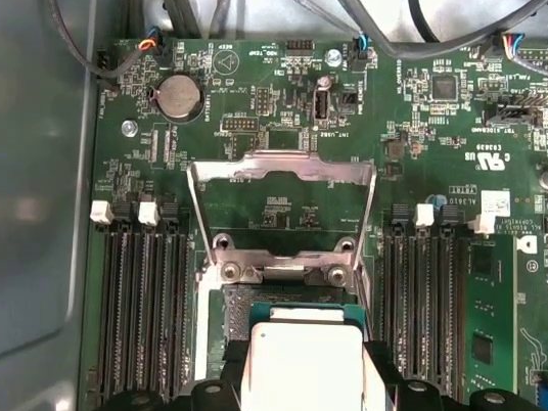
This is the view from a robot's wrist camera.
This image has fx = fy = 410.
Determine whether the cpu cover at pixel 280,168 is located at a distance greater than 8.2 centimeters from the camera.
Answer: yes
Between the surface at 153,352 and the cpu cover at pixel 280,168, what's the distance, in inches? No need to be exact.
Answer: 4 inches
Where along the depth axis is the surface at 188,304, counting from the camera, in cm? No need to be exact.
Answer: 18 centimeters
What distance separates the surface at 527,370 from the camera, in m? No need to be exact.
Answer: 0.17 meters
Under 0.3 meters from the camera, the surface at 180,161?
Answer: yes
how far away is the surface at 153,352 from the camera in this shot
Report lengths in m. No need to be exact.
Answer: 0.18 meters
